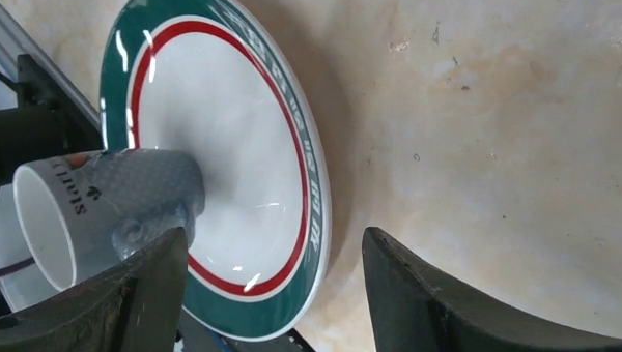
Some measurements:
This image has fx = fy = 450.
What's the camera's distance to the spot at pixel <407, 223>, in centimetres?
19.0 centimetres
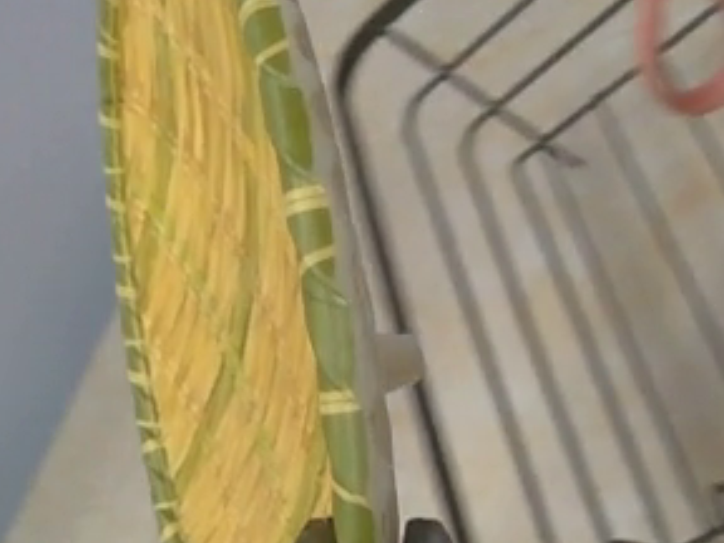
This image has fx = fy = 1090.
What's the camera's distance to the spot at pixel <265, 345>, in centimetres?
18.9 centimetres
